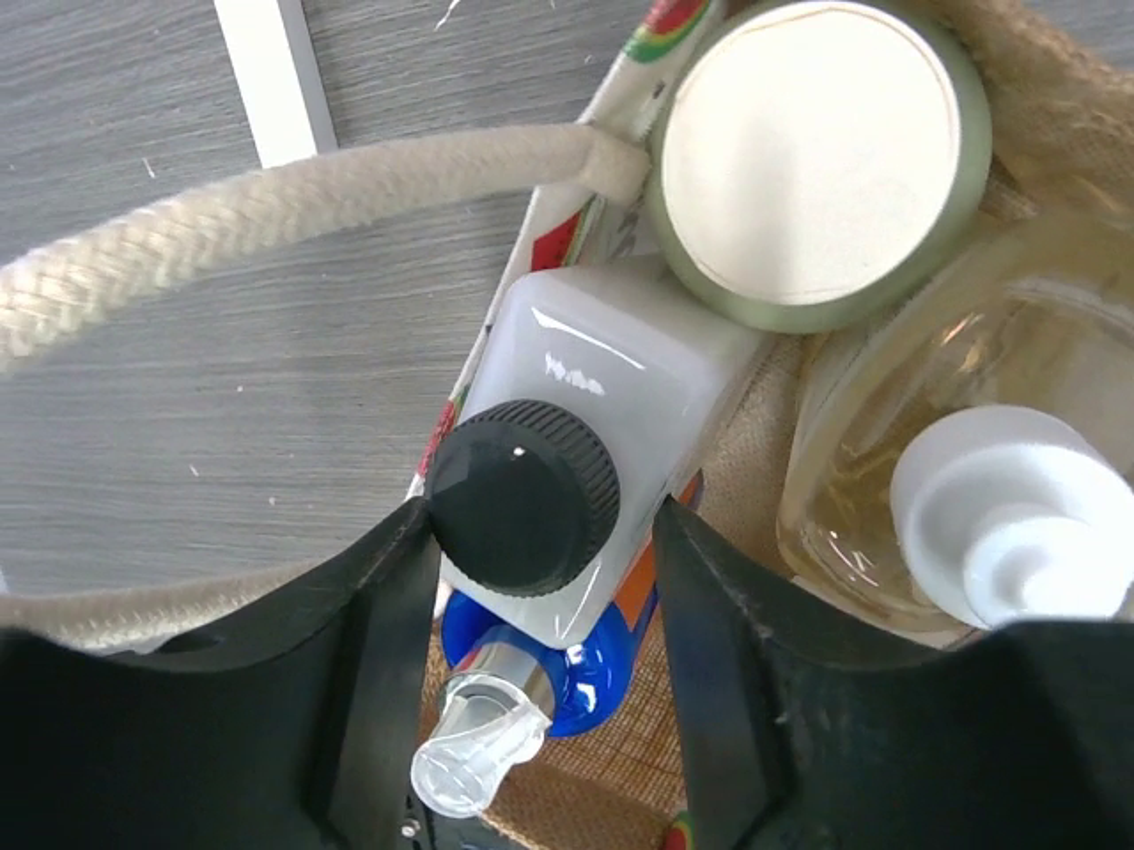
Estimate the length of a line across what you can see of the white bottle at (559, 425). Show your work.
Actual size ≈ 4.3 cm
Edge pixels: (479, 373), (665, 493)
Apparent size = √((665 − 479)² + (493 − 373)²) = 221 px
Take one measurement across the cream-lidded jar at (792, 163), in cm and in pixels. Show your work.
Actual size ≈ 5.6 cm
Edge pixels: (655, 150), (984, 183)
Apparent size = √((984 − 655)² + (183 − 150)²) = 331 px
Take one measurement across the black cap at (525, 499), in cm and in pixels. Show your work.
Actual size ≈ 3.4 cm
Edge pixels: (456, 430), (588, 562)
Apparent size = √((588 − 456)² + (562 − 430)²) = 187 px
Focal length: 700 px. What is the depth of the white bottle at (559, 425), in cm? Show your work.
Distance = focal length × actual size ÷ apparent size = 700 × 4.3 ÷ 221 = 13.6 cm
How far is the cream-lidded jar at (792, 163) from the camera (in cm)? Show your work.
Distance = focal length × actual size ÷ apparent size = 700 × 5.6 ÷ 331 = 11.8 cm
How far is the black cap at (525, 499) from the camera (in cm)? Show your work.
Distance = focal length × actual size ÷ apparent size = 700 × 3.4 ÷ 187 = 12.7 cm
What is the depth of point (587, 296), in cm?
12.9
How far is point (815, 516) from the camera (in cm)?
14.1
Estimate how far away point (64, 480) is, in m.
0.45
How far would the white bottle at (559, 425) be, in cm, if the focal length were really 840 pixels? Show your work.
Distance = focal length × actual size ÷ apparent size = 840 × 4.3 ÷ 221 = 16.3 cm
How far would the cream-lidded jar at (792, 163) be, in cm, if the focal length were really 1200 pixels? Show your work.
Distance = focal length × actual size ÷ apparent size = 1200 × 5.6 ÷ 331 = 20.3 cm
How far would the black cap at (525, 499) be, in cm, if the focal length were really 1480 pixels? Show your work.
Distance = focal length × actual size ÷ apparent size = 1480 × 3.4 ÷ 187 = 26.9 cm
